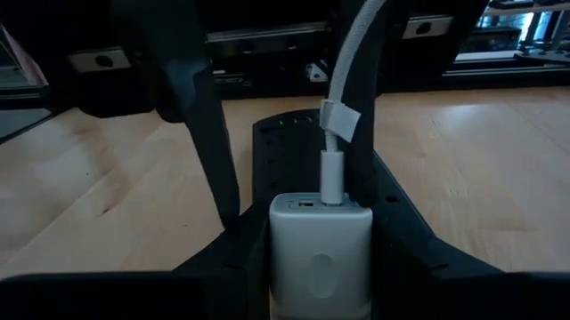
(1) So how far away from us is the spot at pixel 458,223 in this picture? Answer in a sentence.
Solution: The camera is separated from the spot at pixel 458,223 by 16.9 cm.
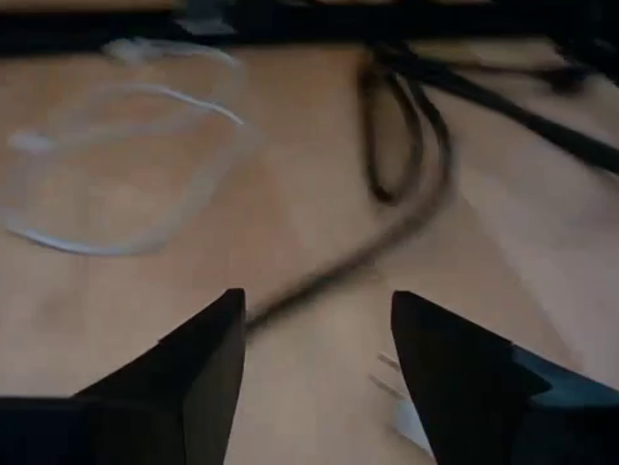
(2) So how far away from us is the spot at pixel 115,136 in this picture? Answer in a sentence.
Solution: The camera is separated from the spot at pixel 115,136 by 31.9 cm.
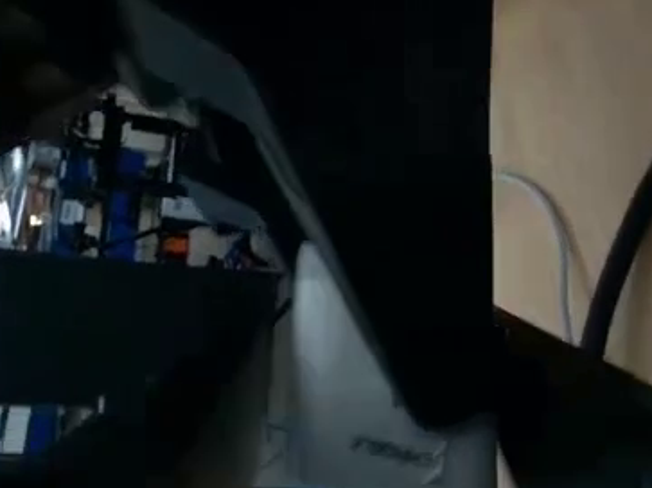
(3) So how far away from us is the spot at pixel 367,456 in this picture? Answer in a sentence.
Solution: The camera is separated from the spot at pixel 367,456 by 8.9 cm.
